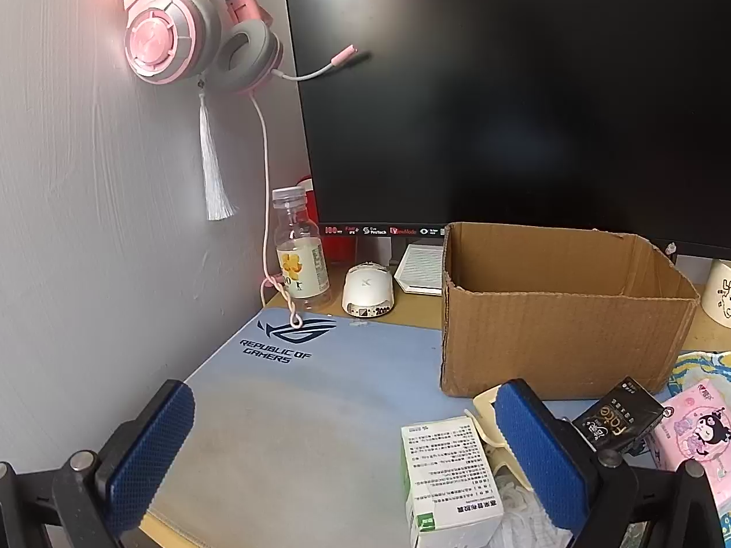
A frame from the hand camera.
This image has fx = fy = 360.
Q: Relative to the cardboard box seen at (570, 312), which way is the white mouse in the photo: right or left?
A: Left
Q: From where the camera sits, is the dark monitor closer or farther than the white mouse?
A: Closer
Q: Would a finger opening of 8 cm be too small for the white mouse? Yes or no?
A: No
Q: Where the white mouse is the reference, is the black packet right or left of it in the photo?
A: Right
Q: Quick one: is the black packet closer to the lens than the white mouse, or farther?
A: Closer
Q: Would a person carrying the white mouse over to the dark monitor have to move it toward the right or the left side of the photo?
A: Right
Q: For the cardboard box seen at (570, 312) to reach the white mouse, which depth direction relative to the camera is needed: farther or closer?
A: Farther
Q: In the image, is the dark monitor up or down from the black packet?
A: Up
